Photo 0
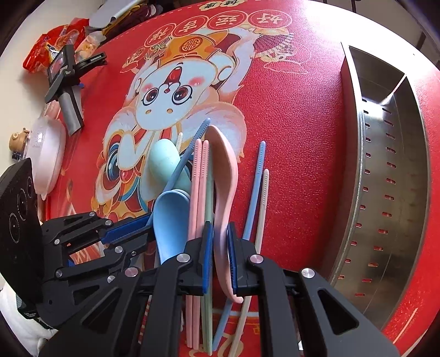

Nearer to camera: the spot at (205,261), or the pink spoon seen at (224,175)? The spot at (205,261).
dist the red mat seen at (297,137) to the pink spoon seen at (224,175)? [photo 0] ~74 mm.
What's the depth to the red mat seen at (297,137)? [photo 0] ~134 mm.
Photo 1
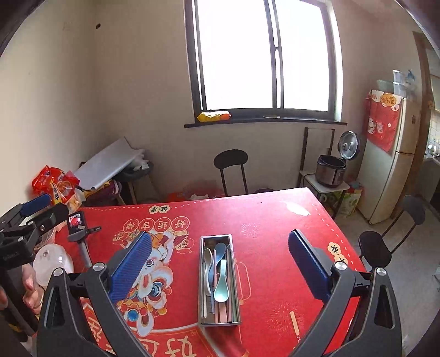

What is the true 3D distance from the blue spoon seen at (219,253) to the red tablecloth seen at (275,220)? ~257 mm.
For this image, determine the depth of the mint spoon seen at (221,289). ~375 mm.
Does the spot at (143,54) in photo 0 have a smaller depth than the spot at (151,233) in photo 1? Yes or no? Yes.
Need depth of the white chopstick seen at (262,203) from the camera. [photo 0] ~132 mm.
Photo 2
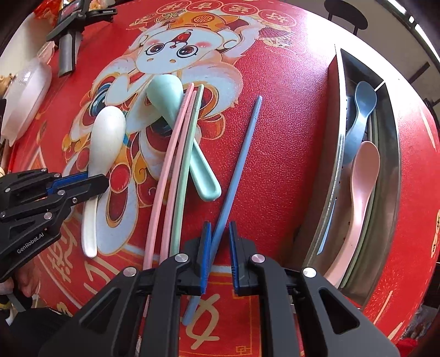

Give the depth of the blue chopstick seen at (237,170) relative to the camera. ~136 mm.
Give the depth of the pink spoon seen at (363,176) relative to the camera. ~119 mm.
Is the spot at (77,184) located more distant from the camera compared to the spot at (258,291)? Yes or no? Yes.
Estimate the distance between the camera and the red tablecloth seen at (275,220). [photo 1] ~610 mm.
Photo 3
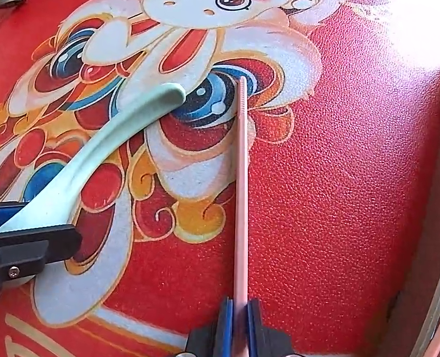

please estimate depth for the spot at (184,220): ~138 mm.
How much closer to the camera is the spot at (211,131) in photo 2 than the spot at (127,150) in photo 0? 48 mm.
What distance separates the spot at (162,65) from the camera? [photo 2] ~163 mm.
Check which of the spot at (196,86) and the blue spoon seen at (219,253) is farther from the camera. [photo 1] The spot at (196,86).
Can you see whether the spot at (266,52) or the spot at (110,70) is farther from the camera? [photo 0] The spot at (110,70).
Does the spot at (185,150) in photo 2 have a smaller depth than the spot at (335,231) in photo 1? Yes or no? Yes.
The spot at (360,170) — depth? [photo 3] ~148 mm.
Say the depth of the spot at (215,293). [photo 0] ~134 mm.
